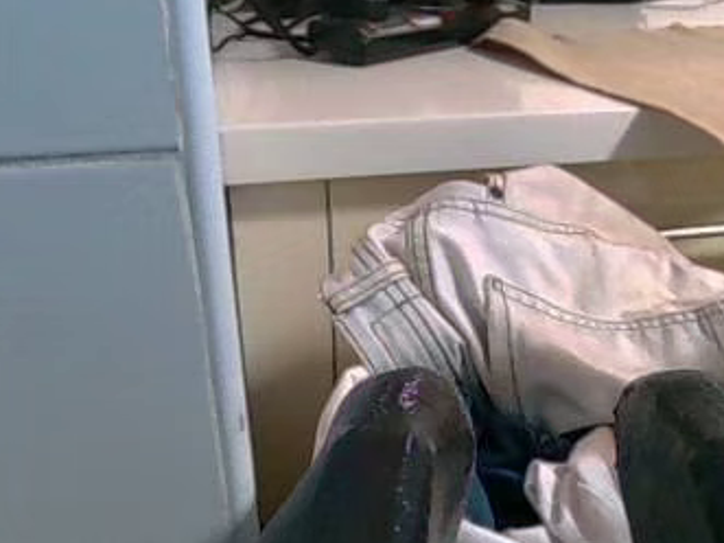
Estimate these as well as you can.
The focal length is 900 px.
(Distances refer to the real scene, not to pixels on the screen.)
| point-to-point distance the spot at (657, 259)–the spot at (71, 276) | 29.6 cm |
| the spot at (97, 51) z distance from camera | 26.2 cm |
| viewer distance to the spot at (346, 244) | 55.8 cm |
